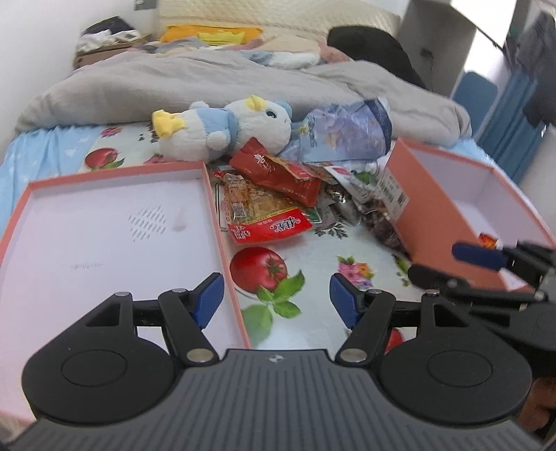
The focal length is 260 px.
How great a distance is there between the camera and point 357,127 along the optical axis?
465 millimetres

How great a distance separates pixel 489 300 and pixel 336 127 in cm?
43.4

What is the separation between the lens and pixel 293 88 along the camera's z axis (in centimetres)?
57.6

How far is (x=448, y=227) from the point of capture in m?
0.287

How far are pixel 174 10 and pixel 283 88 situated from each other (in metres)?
1.480

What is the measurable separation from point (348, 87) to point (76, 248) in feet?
2.839

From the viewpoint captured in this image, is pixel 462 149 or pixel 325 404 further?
pixel 462 149

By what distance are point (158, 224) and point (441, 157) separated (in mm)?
508

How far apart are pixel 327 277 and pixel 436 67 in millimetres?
2326

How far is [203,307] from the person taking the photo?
10.4 centimetres

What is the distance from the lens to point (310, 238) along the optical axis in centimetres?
36.0

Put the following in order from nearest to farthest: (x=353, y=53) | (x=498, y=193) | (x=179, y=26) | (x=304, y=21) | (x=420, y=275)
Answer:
1. (x=420, y=275)
2. (x=498, y=193)
3. (x=353, y=53)
4. (x=179, y=26)
5. (x=304, y=21)

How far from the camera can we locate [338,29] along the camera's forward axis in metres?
1.096

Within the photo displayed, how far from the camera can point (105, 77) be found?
432 mm

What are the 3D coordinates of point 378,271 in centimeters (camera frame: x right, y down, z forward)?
(13.8, 7.3, 33.6)

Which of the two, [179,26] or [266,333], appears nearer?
[266,333]

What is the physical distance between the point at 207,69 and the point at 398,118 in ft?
1.783

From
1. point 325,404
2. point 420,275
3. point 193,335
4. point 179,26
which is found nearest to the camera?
point 325,404

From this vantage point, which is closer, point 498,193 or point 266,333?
point 266,333

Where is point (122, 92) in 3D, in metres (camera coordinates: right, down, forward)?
(-0.331, -0.269, 0.435)

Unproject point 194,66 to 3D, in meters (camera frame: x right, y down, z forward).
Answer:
(-0.211, -0.383, 0.553)

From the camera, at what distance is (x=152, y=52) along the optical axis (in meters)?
0.869

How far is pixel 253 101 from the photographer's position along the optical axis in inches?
15.94
